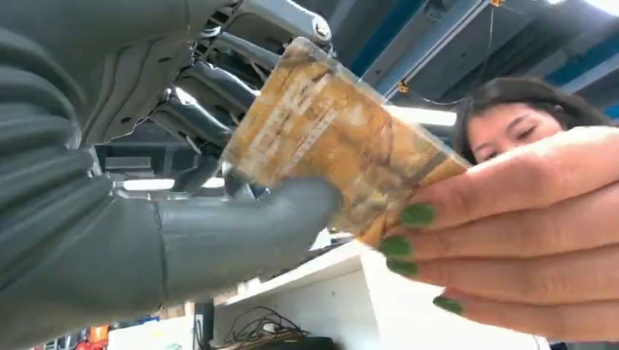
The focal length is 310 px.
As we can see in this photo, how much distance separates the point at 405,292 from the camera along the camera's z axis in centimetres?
29.5

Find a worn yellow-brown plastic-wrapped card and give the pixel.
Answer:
(328, 138)

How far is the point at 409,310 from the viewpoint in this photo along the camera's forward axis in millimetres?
288
